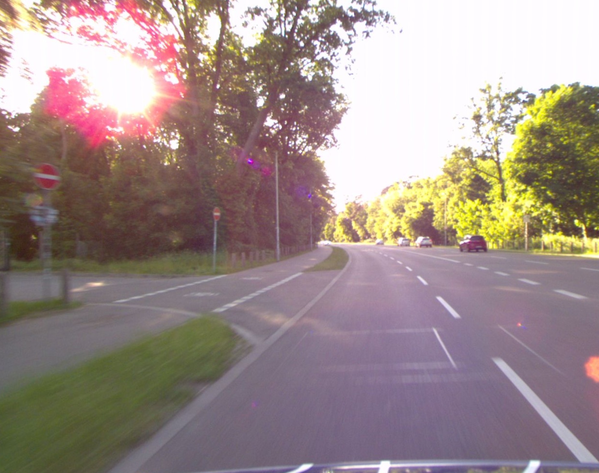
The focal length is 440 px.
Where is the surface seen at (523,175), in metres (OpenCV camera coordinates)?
(16.84, -4.56, 30.44)

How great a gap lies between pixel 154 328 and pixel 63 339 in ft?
4.70

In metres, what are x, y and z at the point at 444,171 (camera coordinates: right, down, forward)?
(25.47, -11.27, 72.80)

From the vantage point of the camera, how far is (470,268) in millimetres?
19628

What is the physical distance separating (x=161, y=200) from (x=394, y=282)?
17338 mm

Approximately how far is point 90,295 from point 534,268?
16.4 metres

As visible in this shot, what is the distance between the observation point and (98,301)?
13528 mm

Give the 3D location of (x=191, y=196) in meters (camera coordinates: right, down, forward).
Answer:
(-6.23, -2.44, 29.30)

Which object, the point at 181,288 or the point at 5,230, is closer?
the point at 5,230

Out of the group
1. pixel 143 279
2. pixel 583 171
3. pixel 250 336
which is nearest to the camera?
pixel 250 336

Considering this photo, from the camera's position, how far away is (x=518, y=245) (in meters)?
41.3

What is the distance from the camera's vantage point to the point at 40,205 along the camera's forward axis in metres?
29.2

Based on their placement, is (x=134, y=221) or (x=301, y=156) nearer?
(x=134, y=221)

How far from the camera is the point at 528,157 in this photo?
101 feet

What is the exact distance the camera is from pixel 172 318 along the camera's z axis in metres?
10.2

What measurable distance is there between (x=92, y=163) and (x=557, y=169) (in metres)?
38.9

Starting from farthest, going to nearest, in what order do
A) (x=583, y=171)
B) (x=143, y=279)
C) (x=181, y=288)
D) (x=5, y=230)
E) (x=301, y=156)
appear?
(x=301, y=156)
(x=583, y=171)
(x=143, y=279)
(x=181, y=288)
(x=5, y=230)

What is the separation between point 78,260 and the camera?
28933 mm

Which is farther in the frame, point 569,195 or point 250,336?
point 569,195

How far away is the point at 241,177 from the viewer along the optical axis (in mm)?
29230

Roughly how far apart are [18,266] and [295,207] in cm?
2849

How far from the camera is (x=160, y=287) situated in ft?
54.5

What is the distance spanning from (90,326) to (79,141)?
35.2m
